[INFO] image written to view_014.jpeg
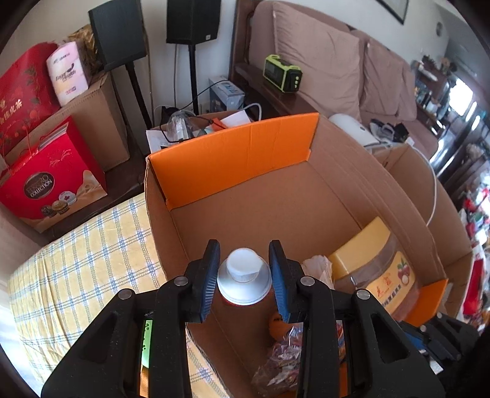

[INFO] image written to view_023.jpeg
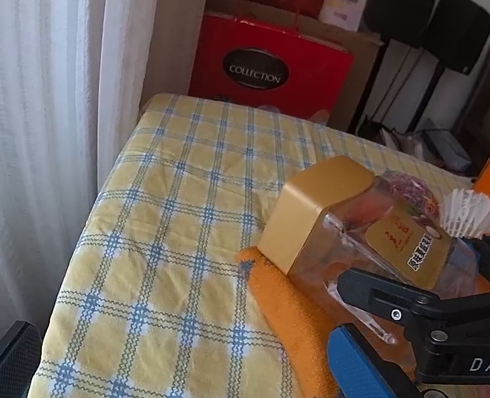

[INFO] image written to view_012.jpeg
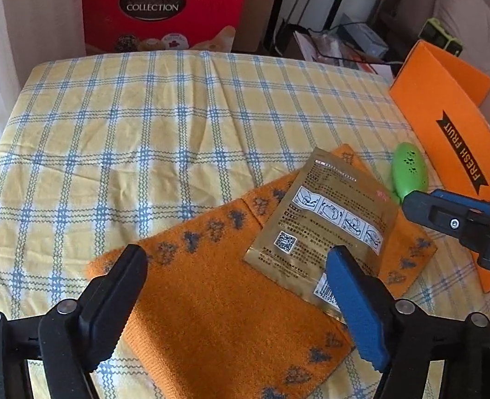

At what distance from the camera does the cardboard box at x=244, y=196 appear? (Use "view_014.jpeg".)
Around 25.8 centimetres.

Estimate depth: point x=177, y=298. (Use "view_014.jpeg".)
It's 6.5 centimetres away.

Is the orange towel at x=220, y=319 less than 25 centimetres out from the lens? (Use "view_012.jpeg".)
Yes.

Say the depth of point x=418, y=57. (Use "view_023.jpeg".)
It's 93.2 centimetres away.

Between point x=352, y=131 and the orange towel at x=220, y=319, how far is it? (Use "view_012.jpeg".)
That's roughly 22.2 centimetres.

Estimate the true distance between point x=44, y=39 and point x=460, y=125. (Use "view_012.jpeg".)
Around 51.6 centimetres.

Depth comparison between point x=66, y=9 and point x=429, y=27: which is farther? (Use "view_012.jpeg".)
That would be point x=429, y=27.

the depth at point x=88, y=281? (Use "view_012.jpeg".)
14.6 centimetres or so.

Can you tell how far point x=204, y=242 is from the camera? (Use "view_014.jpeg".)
It's roughly 21.8 centimetres from the lens.

